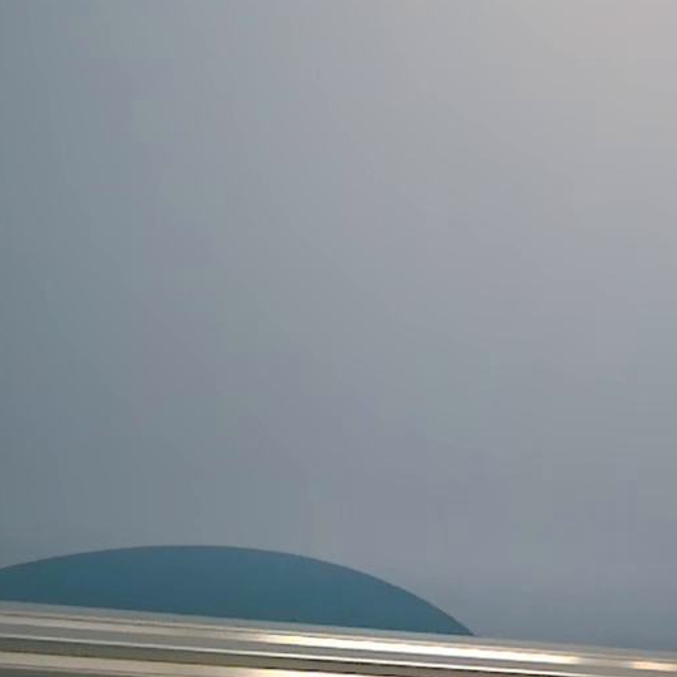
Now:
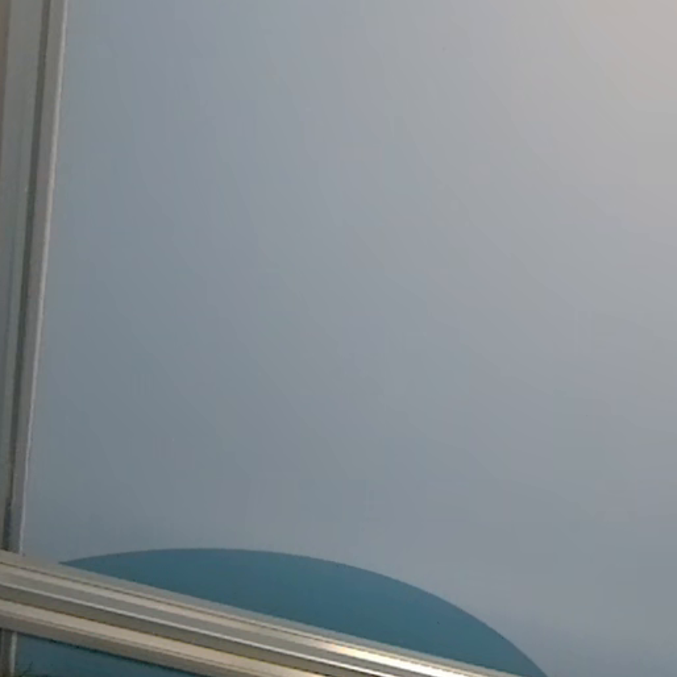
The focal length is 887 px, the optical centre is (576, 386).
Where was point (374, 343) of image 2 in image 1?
[234, 308]
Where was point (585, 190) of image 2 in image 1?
[439, 116]
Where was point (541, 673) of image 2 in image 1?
[464, 627]
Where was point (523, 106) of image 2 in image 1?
[359, 31]
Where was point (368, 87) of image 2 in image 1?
[182, 28]
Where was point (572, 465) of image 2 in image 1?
[465, 409]
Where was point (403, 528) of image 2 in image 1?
[296, 500]
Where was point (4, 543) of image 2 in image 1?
out of view
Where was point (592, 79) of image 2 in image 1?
out of view
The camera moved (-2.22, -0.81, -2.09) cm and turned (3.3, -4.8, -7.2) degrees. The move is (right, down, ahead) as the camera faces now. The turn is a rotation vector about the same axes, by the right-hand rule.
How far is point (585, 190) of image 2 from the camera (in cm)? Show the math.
Match in image 1: (439, 116)
Lens distortion: small, but non-square pixels can throw off triangulation
Depth by eye ≈ 48.5 cm
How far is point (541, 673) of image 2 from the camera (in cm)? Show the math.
Match in image 1: (464, 627)
Lens distortion: small, but non-square pixels can throw off triangulation
Depth by eye ≈ 58.6 cm
